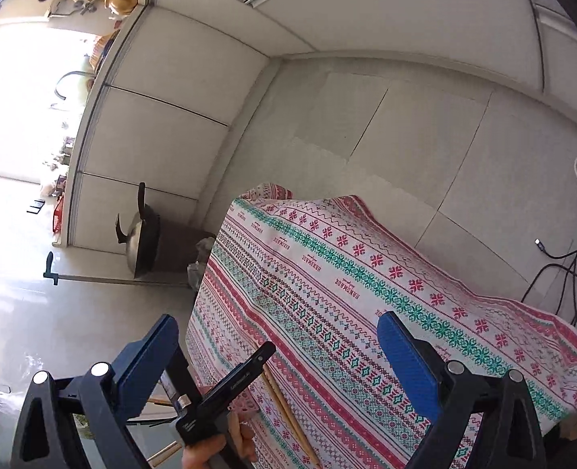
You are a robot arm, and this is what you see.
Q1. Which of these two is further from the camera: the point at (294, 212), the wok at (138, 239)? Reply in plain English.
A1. the wok at (138, 239)

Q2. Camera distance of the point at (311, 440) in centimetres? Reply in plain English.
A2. 26.9 centimetres.

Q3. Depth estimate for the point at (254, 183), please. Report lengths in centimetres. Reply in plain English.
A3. Looks like 100.4 centimetres.

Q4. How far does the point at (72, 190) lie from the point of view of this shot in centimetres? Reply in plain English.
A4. The depth is 80.2 centimetres.

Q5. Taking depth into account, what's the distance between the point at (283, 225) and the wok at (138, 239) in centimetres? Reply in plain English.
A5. 72.3 centimetres or so.

